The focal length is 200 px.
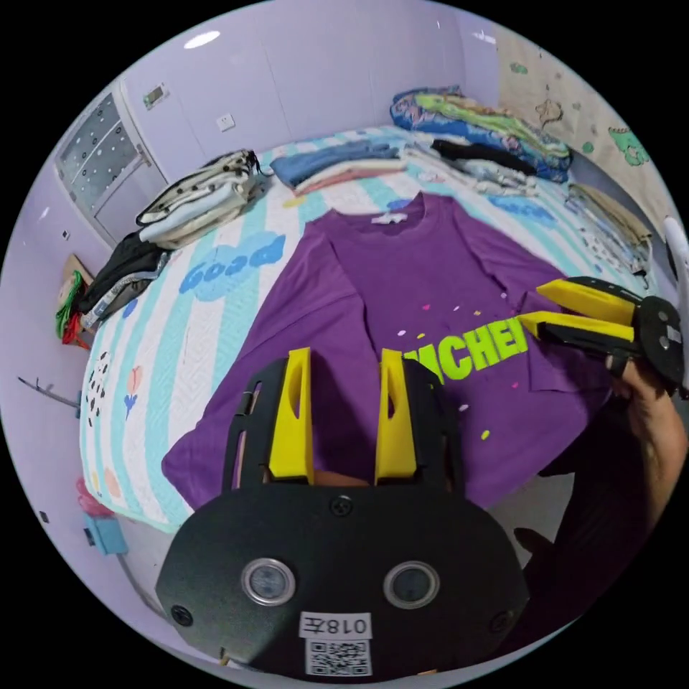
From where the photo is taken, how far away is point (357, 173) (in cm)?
47.6

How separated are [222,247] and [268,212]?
0.163 m

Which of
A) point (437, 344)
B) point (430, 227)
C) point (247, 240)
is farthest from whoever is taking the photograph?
point (247, 240)

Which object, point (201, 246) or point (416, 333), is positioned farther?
point (201, 246)

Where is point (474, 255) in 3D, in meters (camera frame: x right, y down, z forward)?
(0.213, -0.160, 0.277)

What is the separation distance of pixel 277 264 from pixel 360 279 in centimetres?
17.9

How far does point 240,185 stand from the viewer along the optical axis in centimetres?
44.1

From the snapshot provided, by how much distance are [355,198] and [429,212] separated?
208mm

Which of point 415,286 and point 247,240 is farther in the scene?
point 247,240

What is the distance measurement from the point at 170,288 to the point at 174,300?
0.075 m

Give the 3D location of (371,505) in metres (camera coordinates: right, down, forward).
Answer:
(0.007, 0.043, 0.046)

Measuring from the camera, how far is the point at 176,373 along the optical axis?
275 mm

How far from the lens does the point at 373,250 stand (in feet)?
1.034

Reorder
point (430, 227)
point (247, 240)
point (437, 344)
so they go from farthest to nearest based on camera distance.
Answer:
point (247, 240)
point (430, 227)
point (437, 344)

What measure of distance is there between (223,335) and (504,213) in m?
0.712

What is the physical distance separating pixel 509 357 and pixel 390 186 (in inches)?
21.45

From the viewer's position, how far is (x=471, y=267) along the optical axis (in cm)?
26.6

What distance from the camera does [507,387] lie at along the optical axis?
18.9 centimetres

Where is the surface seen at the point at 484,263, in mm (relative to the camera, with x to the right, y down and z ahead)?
(220, -140, 262)

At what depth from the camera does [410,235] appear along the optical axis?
32.1 cm

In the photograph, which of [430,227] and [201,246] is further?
[201,246]

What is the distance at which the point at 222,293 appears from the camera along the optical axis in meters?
0.347

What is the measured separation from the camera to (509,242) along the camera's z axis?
28.2cm
